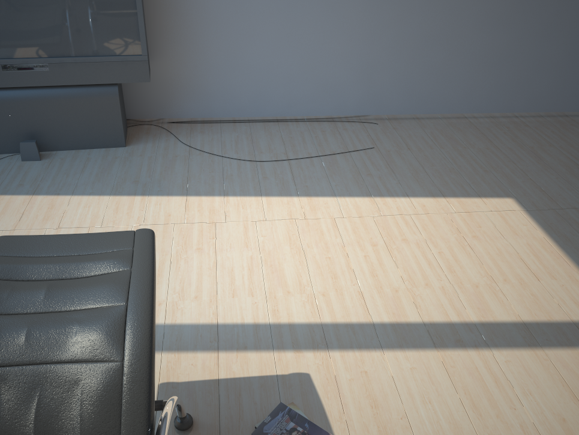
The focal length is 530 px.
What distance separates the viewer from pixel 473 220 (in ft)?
11.2

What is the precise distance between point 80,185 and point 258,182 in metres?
1.21

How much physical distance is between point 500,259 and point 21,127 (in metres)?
3.42

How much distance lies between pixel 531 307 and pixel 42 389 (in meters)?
2.31

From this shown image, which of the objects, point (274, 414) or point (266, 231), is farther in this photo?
point (266, 231)

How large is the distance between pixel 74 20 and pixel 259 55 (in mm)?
1430

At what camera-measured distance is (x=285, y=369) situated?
91.7 inches

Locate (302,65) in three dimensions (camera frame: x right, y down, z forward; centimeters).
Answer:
(11, -127, 446)

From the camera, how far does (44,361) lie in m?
1.48

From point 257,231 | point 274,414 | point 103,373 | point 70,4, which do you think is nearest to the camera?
point 103,373

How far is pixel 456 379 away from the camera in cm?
232

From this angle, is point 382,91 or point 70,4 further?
point 382,91

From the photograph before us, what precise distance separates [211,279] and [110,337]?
132 cm

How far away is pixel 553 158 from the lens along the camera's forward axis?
4250 mm

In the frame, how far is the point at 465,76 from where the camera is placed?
4.70 m

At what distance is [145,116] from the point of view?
452 cm

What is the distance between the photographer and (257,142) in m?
4.30

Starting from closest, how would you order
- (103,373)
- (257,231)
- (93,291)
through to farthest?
1. (103,373)
2. (93,291)
3. (257,231)

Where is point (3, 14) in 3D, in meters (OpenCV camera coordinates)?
(-1.91, -1.35, 3.53)

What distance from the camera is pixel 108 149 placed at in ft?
13.5

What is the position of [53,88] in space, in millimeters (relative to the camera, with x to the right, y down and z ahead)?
(-1712, -935, 3845)

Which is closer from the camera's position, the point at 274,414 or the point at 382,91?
the point at 274,414

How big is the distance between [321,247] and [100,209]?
1429 millimetres
